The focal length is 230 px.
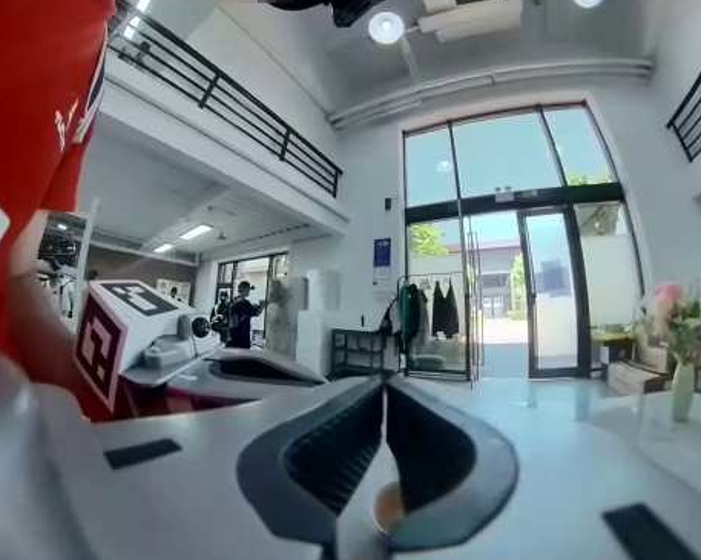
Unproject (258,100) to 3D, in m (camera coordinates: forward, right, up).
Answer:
(2.573, -1.333, 2.371)

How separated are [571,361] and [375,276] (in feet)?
10.06

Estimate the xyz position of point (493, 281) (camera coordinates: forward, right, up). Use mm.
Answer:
(2864, 1996, -45)

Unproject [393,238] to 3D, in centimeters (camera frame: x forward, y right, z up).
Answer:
(345.2, 65.3, 63.6)

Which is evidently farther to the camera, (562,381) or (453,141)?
(453,141)

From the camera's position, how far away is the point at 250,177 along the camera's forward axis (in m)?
2.44

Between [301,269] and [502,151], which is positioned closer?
[502,151]

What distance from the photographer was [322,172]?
12.424ft

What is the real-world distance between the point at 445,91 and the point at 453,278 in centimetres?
315.3

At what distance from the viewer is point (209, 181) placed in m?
2.79

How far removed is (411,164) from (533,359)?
3.66 meters

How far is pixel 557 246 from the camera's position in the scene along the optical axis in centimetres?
237.5

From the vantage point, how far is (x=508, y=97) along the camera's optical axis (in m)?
2.54

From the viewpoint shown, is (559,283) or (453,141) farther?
(453,141)

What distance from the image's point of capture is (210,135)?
6.449ft

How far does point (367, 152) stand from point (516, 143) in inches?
103.60

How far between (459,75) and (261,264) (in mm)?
5582

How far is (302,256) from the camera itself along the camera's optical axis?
4392mm

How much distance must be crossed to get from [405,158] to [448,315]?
284.0cm

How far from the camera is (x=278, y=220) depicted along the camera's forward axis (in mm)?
4158

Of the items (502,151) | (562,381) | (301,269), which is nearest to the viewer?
(562,381)

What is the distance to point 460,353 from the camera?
2.98 meters

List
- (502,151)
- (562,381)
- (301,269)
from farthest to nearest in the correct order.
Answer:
(301,269) → (502,151) → (562,381)
